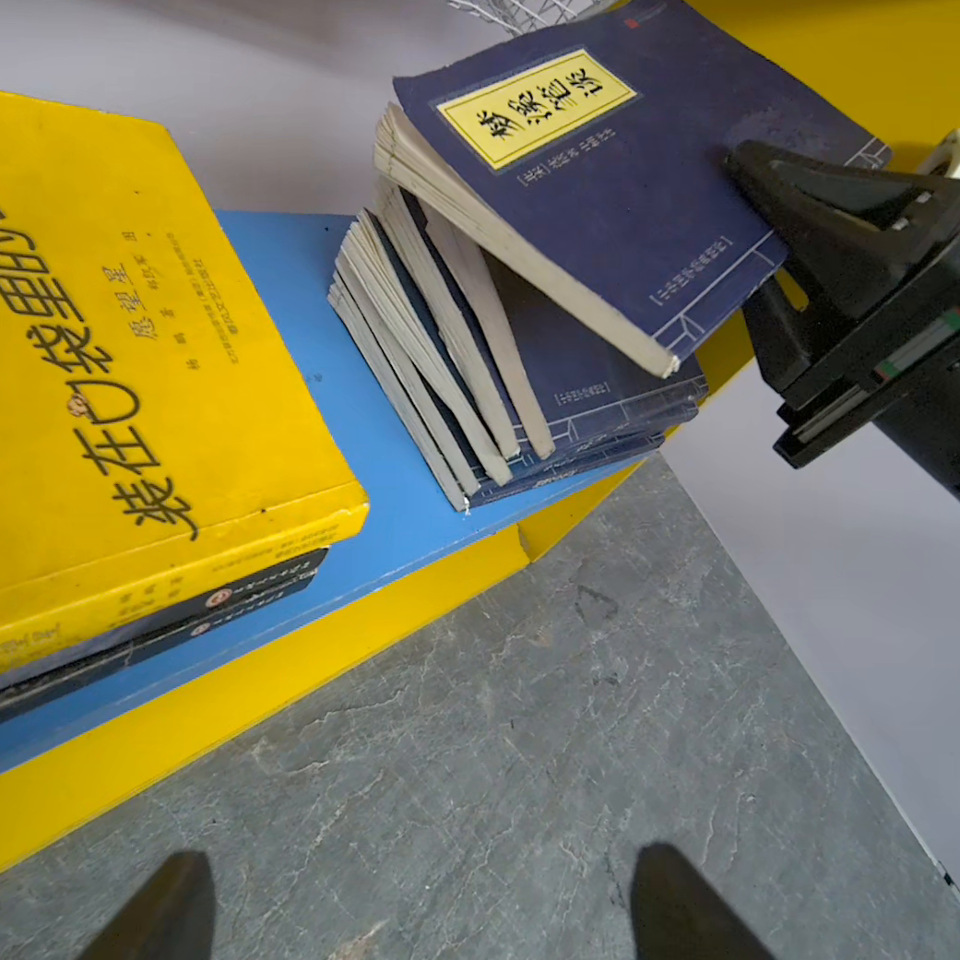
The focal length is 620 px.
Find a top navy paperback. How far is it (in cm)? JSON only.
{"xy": [569, 188], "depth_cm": 21.3}
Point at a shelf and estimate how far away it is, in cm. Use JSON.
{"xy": [272, 261], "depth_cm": 31.4}
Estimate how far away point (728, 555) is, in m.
0.655
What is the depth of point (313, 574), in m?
0.213
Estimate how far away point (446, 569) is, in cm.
44.7
